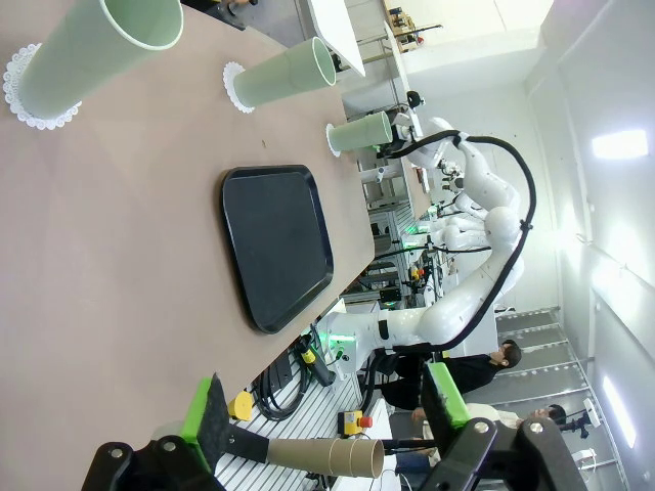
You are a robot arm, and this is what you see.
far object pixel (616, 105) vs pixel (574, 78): Pixel (574, 78).
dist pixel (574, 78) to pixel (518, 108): 4.6 feet.
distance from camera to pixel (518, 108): 14.7 feet.
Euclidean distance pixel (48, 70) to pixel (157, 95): 0.7 feet.
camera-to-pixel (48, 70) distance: 0.7 feet.
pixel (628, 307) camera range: 9.0 feet.
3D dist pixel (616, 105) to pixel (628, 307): 6.4 feet.
